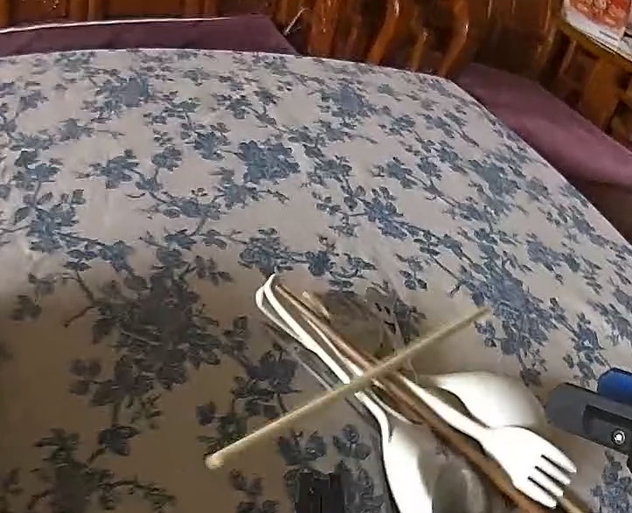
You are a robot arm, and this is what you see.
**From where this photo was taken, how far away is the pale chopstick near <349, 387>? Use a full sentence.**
The camera depth at the pale chopstick near <349, 387> is 9.1 inches.

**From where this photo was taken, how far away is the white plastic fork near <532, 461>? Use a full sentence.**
The camera depth at the white plastic fork near <532, 461> is 8.3 inches.

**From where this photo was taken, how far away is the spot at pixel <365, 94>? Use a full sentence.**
The camera depth at the spot at pixel <365, 94> is 23.6 inches.

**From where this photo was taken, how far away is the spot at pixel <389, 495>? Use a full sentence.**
The camera depth at the spot at pixel <389, 495> is 8.4 inches.

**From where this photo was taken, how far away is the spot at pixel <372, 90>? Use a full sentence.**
The camera depth at the spot at pixel <372, 90> is 24.4 inches.

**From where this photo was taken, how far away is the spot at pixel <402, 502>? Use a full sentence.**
The camera depth at the spot at pixel <402, 502> is 7.7 inches.

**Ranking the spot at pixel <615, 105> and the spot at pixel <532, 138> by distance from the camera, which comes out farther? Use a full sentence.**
Out of the spot at pixel <615, 105> and the spot at pixel <532, 138>, the one further from the camera is the spot at pixel <615, 105>.

